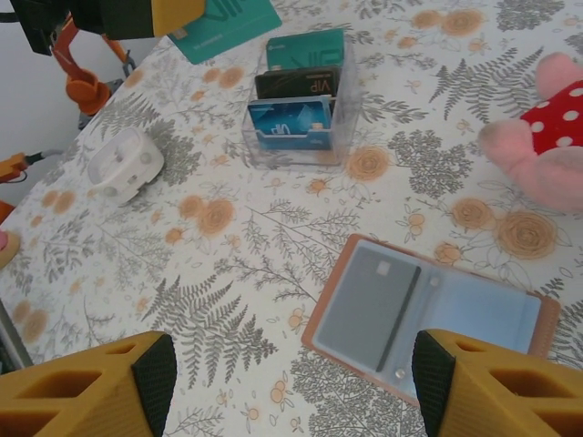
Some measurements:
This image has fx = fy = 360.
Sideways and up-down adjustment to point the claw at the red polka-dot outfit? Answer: 176 mm right, 25 mm up
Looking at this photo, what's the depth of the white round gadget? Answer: 427 mm
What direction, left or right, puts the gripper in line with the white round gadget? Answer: left
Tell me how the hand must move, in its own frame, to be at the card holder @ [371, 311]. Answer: 60 mm right, 116 mm down, 147 mm forward
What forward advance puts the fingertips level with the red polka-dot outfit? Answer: 173 mm
